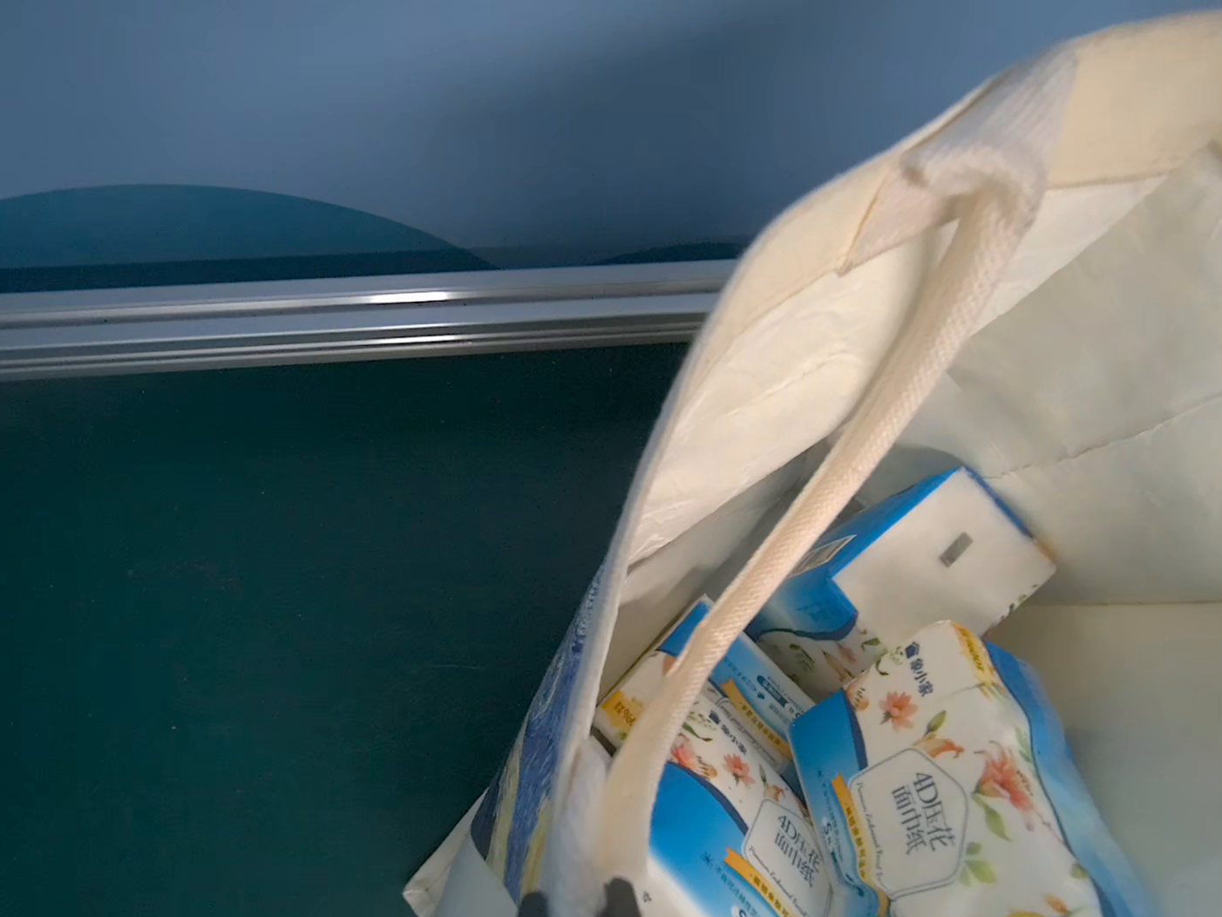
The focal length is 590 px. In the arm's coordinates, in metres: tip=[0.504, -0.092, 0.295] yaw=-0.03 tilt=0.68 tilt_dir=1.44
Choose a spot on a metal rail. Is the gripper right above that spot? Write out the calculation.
Metal rail: at (436, 314)
Where the gripper would land: (533, 725)
Offset right in the picture ≈ -0.062 m
Offset up in the picture ≈ 0.224 m
Picture right, in the arm's axes = (cos(yaw), sin(yaw)) = (cos(-0.03), sin(-0.03)) = (1.000, -0.030)
Picture up, in the arm's axes = (-sin(yaw), cos(yaw)) = (0.030, 1.000)
Move = offset right · picture right + offset up · picture up = -0.062 · (1.000, -0.030) + 0.224 · (0.030, 1.000) = (-0.055, 0.226) m
Goal = tip + move = (0.504, -0.092) + (-0.055, 0.226) = (0.449, 0.134) m
Distance to move = √((-0.055)² + 0.226²) = 0.233 m
Lined up (within 0.02 m)? 0.233 ≥ 0.02, so no
